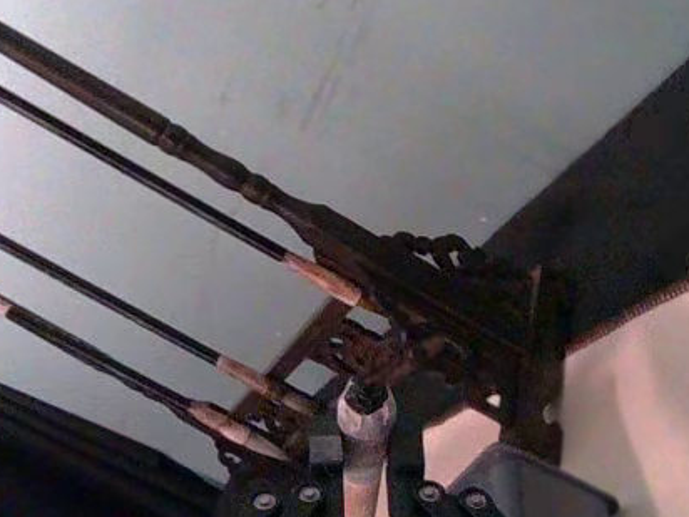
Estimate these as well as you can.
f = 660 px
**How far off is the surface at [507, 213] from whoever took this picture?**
I'd say 473 millimetres.

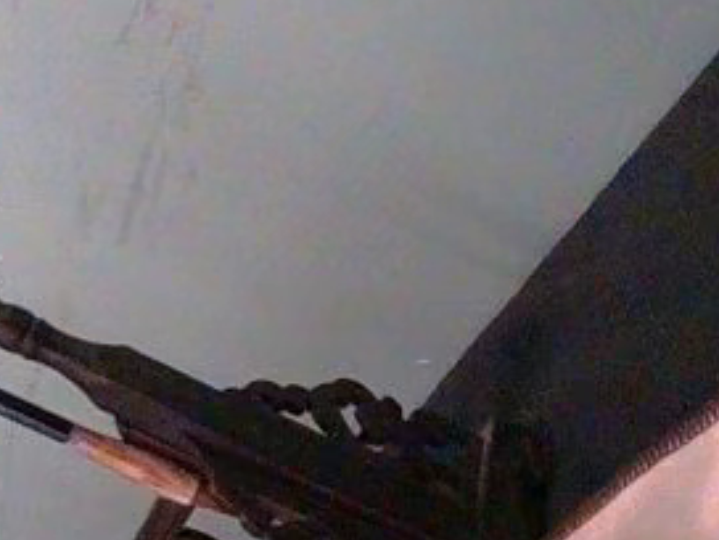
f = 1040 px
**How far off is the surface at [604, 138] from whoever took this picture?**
I'd say 394 millimetres.

